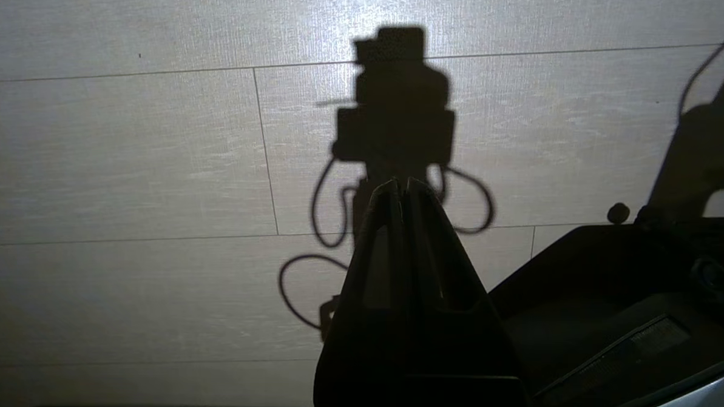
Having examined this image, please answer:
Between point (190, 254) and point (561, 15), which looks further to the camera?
point (190, 254)

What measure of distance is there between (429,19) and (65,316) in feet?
1.986

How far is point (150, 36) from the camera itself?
0.405 m

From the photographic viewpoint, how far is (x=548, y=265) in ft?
1.577

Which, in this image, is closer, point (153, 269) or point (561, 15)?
point (561, 15)

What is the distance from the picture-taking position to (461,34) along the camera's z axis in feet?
1.300

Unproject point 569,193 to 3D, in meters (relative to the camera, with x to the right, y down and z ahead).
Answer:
(0.241, -0.012, 0.453)

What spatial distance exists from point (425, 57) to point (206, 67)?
22.9 cm

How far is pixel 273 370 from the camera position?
22.13 inches

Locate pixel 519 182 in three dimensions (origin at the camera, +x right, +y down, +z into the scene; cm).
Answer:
(18.1, -2.4, 44.9)

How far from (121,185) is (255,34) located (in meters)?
0.242

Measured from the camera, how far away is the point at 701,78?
15.87 inches

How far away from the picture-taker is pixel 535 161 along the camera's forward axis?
1.443 feet

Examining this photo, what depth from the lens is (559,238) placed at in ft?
1.554

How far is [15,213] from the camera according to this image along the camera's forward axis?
488 millimetres

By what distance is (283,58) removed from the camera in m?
0.408

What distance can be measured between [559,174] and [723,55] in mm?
193

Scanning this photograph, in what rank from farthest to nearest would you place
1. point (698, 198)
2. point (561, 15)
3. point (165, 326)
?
1. point (165, 326)
2. point (698, 198)
3. point (561, 15)

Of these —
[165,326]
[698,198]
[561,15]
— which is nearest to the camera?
[561,15]

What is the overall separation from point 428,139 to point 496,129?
0.075 meters

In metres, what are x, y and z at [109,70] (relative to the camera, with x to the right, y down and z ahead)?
(-0.268, -0.142, 0.419)

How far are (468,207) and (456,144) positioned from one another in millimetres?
78

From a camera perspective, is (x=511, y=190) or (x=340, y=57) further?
(x=511, y=190)
